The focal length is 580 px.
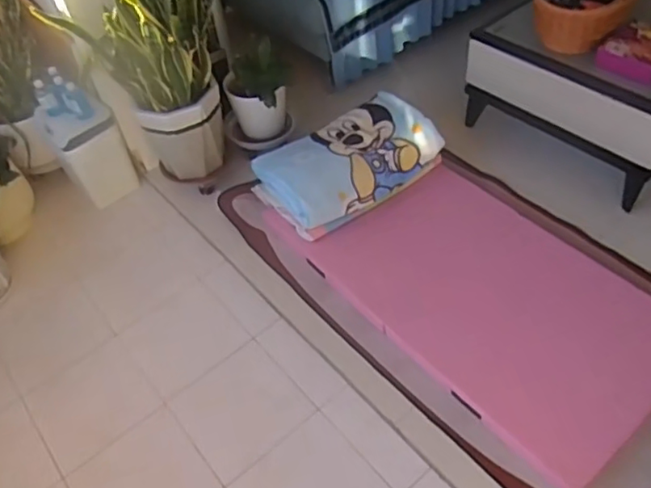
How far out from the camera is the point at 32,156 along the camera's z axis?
6.669ft

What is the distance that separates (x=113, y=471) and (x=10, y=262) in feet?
2.762

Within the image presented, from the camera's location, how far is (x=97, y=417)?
157.3 cm

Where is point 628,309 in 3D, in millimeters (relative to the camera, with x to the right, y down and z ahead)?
(840, 182, 1595)

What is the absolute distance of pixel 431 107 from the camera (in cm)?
240.6

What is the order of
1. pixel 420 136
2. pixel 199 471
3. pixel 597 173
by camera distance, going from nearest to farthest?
pixel 199 471, pixel 420 136, pixel 597 173

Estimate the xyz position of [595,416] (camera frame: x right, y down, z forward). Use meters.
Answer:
(0.718, 0.458, 1.531)

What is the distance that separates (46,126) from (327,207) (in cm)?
96.6

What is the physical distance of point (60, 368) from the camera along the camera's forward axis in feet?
5.456

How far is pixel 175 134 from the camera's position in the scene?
181.7cm

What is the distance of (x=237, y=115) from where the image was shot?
2.048m

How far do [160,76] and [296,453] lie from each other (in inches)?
43.45

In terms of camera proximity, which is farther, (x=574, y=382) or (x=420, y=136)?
(x=420, y=136)

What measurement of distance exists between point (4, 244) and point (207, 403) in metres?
0.977

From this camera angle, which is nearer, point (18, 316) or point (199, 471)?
point (199, 471)

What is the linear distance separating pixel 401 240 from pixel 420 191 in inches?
8.44

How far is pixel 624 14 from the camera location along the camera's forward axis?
5.517 feet

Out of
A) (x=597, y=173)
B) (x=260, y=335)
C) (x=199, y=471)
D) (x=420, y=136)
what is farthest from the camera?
(x=597, y=173)

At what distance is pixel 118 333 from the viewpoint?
1.745 m

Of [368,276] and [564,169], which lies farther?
[564,169]

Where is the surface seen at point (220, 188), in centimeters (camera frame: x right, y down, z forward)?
(-37.0, -19.5, 203.6)

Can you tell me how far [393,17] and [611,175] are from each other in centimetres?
104.0

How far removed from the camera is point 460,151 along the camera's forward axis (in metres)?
2.409
